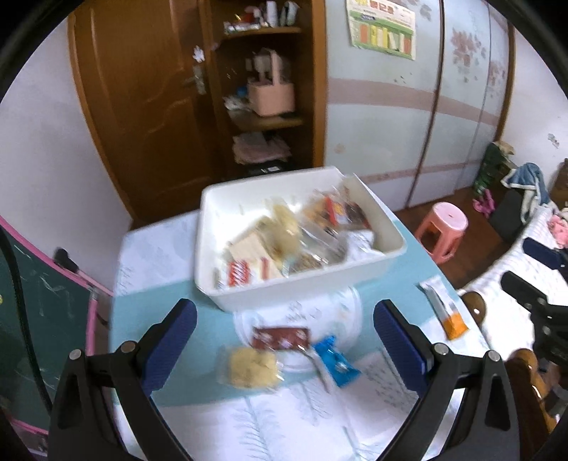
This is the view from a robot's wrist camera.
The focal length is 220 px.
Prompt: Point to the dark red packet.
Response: x=280, y=336

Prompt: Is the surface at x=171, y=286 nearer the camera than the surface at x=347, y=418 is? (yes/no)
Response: No

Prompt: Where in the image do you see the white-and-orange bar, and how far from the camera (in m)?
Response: x=445, y=312, 0.283 m

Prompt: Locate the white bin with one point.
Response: x=369, y=269

